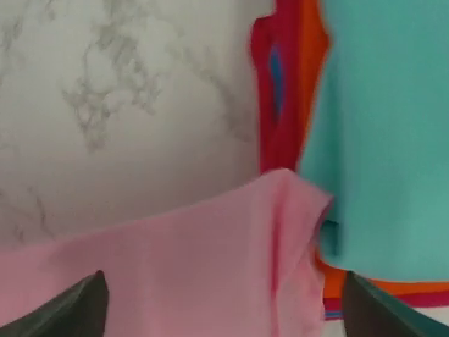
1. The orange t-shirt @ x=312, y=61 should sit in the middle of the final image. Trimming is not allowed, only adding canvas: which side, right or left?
Right
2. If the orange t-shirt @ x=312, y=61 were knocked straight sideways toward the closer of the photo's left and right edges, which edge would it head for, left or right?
Right
